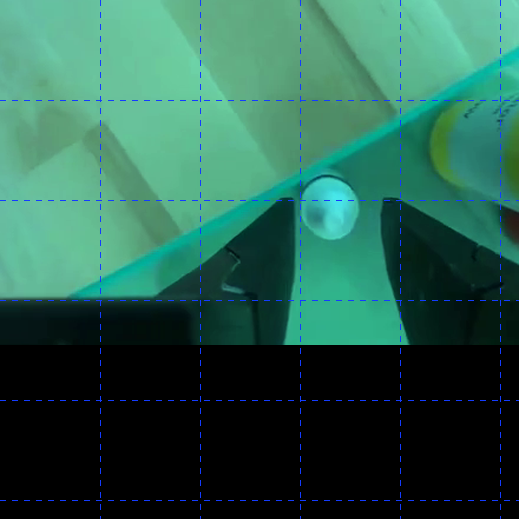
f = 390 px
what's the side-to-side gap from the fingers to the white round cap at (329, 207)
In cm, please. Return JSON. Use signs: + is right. {"right_cm": -0.5}
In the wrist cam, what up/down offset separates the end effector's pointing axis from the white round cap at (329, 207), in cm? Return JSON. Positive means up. {"up_cm": 0.4}
